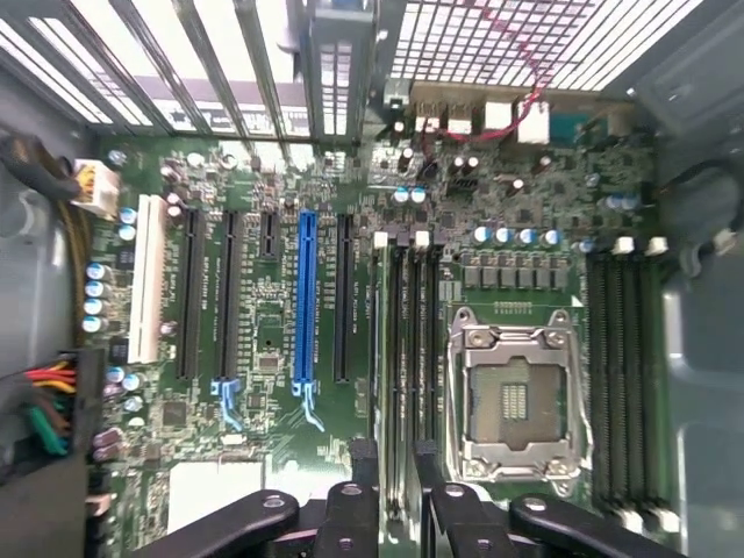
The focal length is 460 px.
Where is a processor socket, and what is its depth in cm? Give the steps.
Pixel: (517, 427)
Opposite edges: (516, 480), (520, 327)
Apparent size = sqrt((520 - 516)**2 + (480 - 327)**2) = 153 px
Real size ~ 8.4 cm
Distance = focal length * real size / apparent size = 460 * 8.4 / 153 = 25.3 cm
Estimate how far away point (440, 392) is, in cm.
25.3
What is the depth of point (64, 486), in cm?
19.5
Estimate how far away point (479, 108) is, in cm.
25.2
